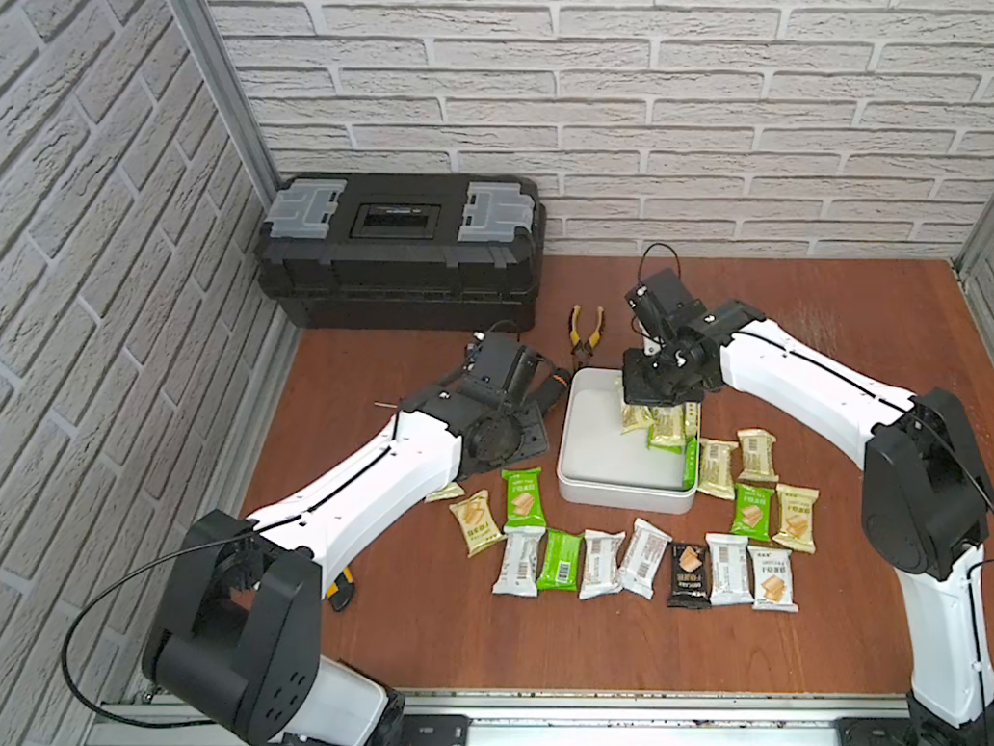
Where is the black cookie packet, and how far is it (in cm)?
(690, 565), 87.4 cm
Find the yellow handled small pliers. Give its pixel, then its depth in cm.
(581, 356), 109.2 cm
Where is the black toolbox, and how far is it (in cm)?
(432, 253), 100.7 cm
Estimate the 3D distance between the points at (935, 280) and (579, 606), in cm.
82.6
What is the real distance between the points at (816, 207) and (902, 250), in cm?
20.0
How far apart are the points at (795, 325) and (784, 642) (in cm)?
50.1
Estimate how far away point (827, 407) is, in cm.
58.6
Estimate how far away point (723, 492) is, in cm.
94.4
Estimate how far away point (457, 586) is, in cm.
88.0
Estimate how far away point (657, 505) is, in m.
0.930
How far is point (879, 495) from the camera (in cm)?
54.5
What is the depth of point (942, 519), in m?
0.550
